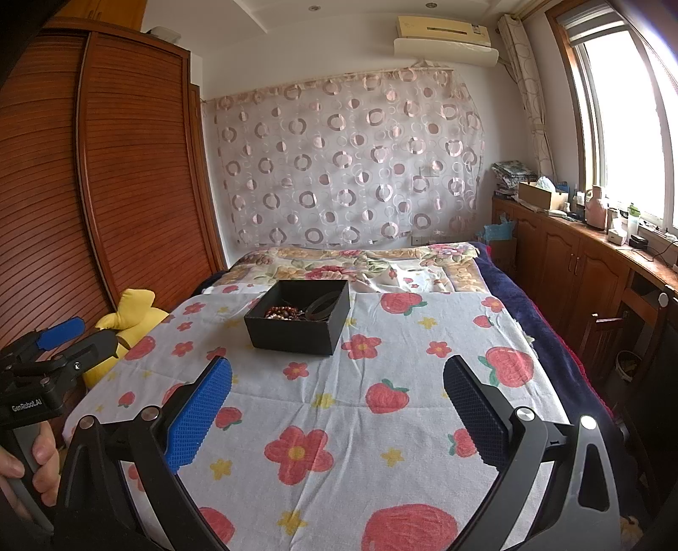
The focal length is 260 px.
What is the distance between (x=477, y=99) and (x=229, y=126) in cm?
214.4

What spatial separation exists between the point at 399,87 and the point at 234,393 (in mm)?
2229

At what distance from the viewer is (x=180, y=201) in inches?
42.72

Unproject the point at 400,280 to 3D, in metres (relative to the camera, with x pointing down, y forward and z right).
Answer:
(-0.022, 1.093, 0.266)

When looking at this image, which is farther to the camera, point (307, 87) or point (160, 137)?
point (307, 87)

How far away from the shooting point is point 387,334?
0.381m

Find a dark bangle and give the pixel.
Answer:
(322, 306)

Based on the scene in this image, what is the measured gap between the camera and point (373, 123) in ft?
5.788

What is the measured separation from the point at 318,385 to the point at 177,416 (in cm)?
25.6

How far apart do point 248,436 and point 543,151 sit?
2.300m

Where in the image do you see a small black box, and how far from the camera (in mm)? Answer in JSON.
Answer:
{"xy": [292, 335], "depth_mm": 346}

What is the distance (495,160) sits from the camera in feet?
5.689

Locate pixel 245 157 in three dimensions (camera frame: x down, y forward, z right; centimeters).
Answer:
(-112.2, 197.2, -80.7)

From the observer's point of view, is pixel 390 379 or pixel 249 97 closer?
pixel 390 379

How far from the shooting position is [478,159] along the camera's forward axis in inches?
68.78

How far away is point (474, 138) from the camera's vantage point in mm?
1676

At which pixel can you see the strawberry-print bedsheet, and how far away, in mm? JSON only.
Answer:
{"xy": [339, 416], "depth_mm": 258}

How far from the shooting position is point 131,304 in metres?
0.595

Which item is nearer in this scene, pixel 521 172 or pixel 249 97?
pixel 521 172

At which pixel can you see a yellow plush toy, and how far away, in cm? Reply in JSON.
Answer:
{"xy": [131, 314], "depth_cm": 59.9}

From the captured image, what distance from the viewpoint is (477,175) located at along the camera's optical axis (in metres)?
1.807
